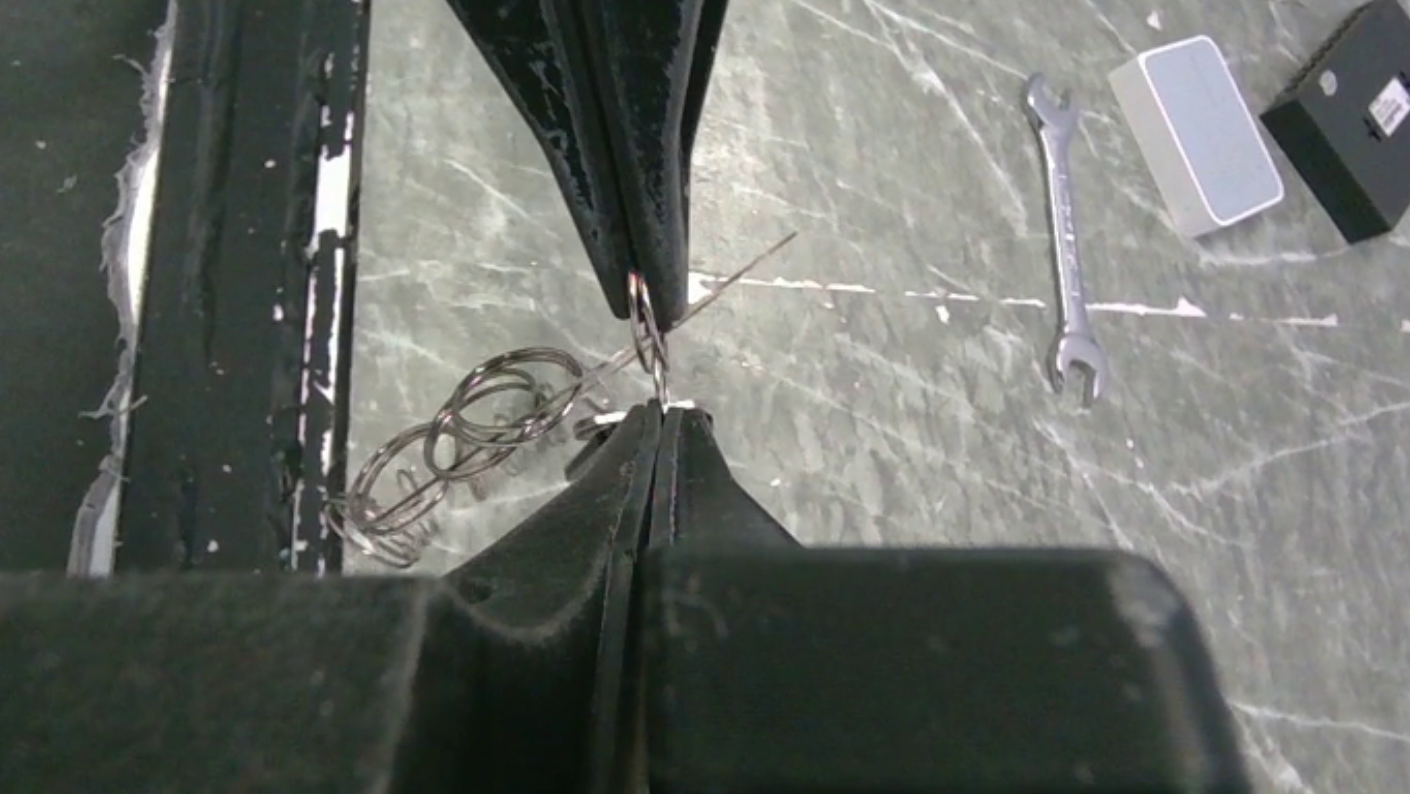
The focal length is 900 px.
- Measure longest side of the white box. In centimeters, please. Tell me briefly.
- My estimate is 10.2 centimeters.
- From where this photo was taken, how far away is the white box, in centimeters? Tell me briefly.
- The white box sits about 48.6 centimeters away.
